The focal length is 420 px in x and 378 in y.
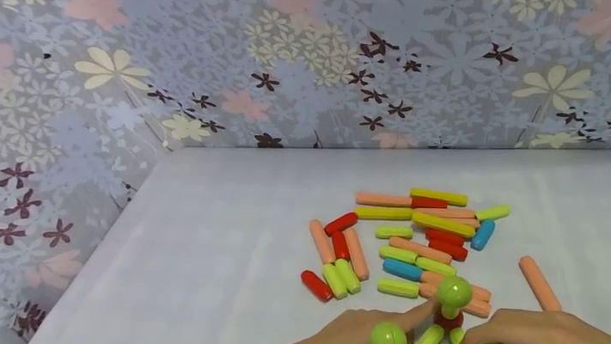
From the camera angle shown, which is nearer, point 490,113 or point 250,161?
point 490,113

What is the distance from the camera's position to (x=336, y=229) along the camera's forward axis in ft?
1.952

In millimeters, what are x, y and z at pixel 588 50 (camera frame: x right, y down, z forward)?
(331, -159, 446)

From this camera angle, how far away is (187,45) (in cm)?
60.7

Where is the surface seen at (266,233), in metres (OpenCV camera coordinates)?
(-0.054, 0.099, 0.620)

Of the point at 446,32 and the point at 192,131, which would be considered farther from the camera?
the point at 192,131

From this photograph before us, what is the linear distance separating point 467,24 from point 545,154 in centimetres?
33.7

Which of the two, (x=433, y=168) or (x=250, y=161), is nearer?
(x=433, y=168)

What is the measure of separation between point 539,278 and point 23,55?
2.229ft

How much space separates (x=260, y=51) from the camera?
57.9cm

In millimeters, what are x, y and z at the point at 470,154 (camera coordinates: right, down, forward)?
(283, -33, 684)

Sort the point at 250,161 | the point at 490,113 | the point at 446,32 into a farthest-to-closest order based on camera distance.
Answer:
1. the point at 250,161
2. the point at 490,113
3. the point at 446,32

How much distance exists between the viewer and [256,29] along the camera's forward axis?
547 millimetres

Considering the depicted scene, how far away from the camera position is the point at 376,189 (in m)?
0.649

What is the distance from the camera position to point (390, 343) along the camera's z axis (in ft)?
1.174

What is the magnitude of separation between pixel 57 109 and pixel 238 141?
289 mm

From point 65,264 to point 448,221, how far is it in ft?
1.786

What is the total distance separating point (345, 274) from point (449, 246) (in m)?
0.146

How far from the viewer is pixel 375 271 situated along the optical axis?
1.733 feet

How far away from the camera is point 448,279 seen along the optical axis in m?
0.392

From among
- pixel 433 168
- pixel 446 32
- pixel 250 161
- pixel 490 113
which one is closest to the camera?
pixel 446 32

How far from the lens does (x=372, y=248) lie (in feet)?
1.825

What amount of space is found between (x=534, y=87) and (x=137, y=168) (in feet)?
2.175
